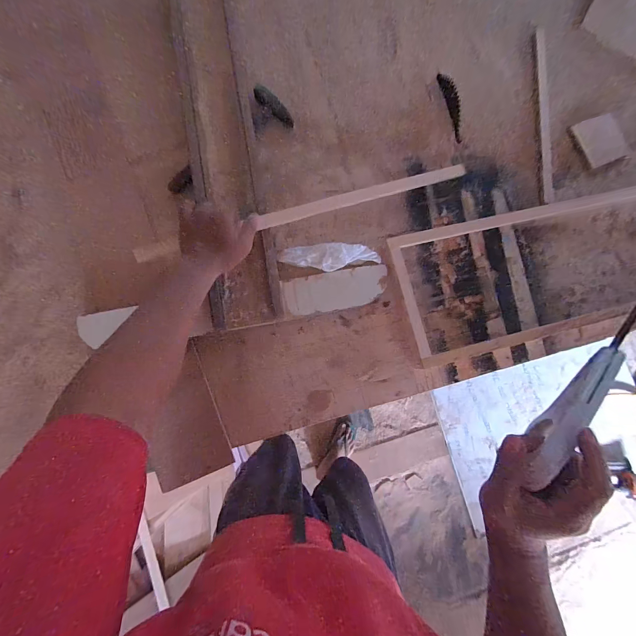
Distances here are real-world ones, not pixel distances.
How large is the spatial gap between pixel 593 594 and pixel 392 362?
1.568 metres

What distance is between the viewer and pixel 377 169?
61.8 centimetres

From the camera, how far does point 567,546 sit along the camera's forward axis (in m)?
1.218

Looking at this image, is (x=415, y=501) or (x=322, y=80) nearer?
(x=322, y=80)

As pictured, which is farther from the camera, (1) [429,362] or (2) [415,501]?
(2) [415,501]

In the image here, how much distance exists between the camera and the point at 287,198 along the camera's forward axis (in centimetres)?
60.1

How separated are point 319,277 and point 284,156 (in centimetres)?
26.3

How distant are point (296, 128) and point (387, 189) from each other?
22.2cm

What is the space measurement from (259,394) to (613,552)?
1.664 m

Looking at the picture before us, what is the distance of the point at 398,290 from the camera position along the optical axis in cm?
55.7

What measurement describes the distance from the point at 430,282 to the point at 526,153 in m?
0.356

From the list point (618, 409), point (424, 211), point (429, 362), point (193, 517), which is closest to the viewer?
point (429, 362)

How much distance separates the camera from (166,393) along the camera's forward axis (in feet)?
1.712

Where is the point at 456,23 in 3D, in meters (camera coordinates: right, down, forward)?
(0.296, -0.632, 0.648)

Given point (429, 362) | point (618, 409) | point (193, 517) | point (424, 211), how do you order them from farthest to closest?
point (618, 409), point (193, 517), point (424, 211), point (429, 362)

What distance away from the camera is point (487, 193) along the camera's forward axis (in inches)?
24.40

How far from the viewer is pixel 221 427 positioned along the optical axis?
524mm

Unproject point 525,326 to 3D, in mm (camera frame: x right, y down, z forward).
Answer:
(398, 16, 580)

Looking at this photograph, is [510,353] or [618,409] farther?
[618,409]

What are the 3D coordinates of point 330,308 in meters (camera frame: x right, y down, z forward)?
(0.023, -0.017, 0.556)

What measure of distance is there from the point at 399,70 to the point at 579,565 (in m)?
1.856

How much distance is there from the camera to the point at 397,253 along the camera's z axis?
558 mm

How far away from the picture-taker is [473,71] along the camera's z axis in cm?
65.4
